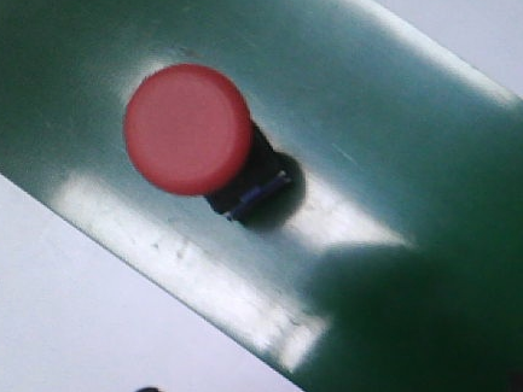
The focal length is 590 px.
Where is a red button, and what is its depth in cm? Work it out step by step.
Pixel: (189, 127)
Opposite edges: (142, 83), (234, 175)
Size in the image = √((234 − 142)² + (175 − 83)²) = 130 px
Real size ≈ 3.5 cm
Depth = focal length × real size ÷ size in the image = 590 × 3.5 ÷ 130 = 15.9 cm
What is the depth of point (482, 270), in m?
0.240
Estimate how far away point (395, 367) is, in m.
0.243
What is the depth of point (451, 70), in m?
0.241
